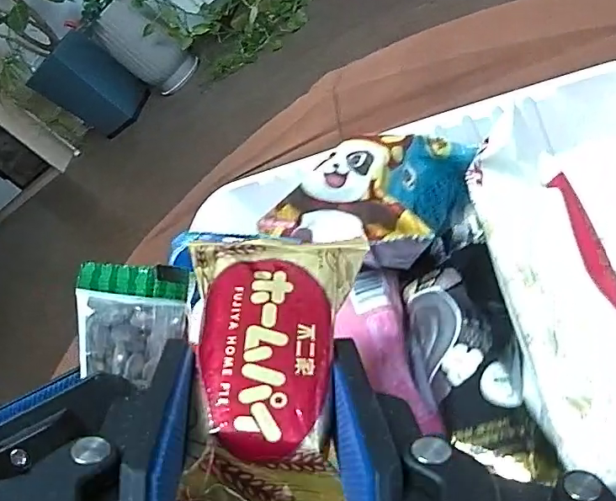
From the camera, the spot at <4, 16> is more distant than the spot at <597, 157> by 1.774 m.
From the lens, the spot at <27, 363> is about 1.787 m away.
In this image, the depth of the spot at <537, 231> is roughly 0.164 m.
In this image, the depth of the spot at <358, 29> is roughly 1.416 m.
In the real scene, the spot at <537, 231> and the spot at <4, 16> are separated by 2.593 m, point to point.
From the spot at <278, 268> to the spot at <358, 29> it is 1.448 m.
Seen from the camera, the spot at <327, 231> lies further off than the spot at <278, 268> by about 0.061 m.
